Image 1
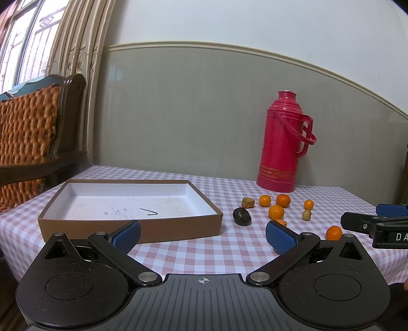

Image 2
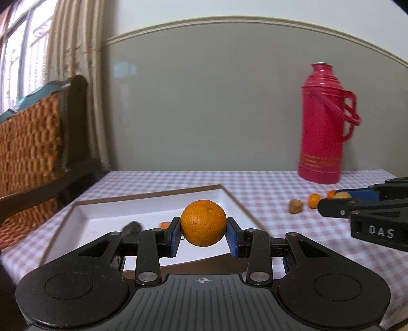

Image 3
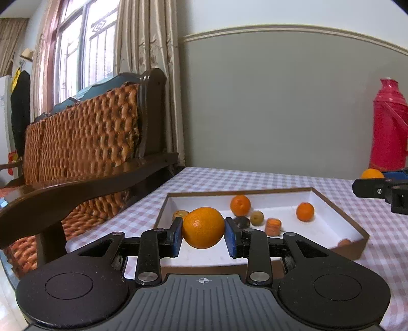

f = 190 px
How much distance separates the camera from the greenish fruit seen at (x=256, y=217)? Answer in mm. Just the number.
330
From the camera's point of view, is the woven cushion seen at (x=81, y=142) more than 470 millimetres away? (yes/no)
Yes.
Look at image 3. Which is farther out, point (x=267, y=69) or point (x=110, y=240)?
point (x=267, y=69)
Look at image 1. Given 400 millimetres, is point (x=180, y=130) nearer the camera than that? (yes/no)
No.
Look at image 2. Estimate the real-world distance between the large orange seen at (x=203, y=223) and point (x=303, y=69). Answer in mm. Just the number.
658
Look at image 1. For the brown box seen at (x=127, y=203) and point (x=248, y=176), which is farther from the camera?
point (x=248, y=176)
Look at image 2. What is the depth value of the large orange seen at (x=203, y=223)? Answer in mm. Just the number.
128
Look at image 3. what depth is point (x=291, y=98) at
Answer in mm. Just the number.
570
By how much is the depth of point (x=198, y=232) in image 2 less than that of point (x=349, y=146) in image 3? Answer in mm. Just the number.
399
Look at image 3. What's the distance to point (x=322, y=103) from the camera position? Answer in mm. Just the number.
529
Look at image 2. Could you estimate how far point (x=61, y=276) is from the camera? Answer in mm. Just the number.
49
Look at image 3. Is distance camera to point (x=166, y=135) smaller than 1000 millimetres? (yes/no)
Yes.
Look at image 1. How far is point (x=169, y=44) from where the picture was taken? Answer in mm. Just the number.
650
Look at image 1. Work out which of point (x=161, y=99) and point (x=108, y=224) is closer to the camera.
point (x=108, y=224)
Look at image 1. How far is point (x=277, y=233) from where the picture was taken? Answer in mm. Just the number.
119
